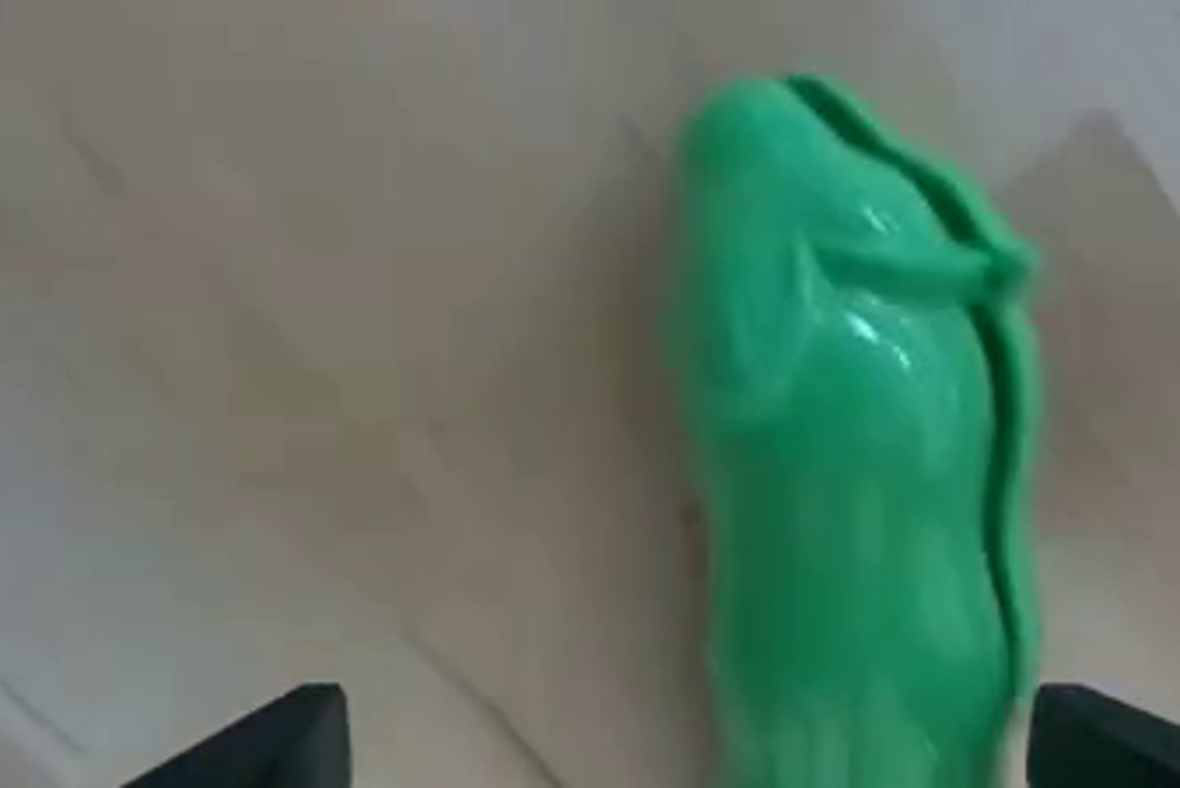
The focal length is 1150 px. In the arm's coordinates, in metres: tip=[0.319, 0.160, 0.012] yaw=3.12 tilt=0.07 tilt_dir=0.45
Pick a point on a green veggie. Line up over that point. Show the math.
Green veggie: at (859, 527)
Spot straight below the gripper: (726, 730)
Offset right in the image ≈ 0.009 m
Offset up in the image ≈ 0.024 m
Image right, in the arm's axes = (cos(yaw), sin(yaw)) = (cos(3.12), sin(3.12)) = (-1.000, 0.022)
Image up, in the arm's axes = (-sin(yaw), cos(yaw)) = (-0.022, -1.000)
Move = offset right × image right + offset up × image up = 0.009 × (-1.000, 0.022) + 0.024 × (-0.022, -1.000) = (-0.010, -0.024) m
New position = tip + move = (0.319, 0.160) + (-0.010, -0.024) = (0.309, 0.136) m
Distance to move = √((-0.010)² + (-0.024)²) = 0.026 m
Lined up already (within 0.02 m)? 0.026 ≥ 0.02, so no
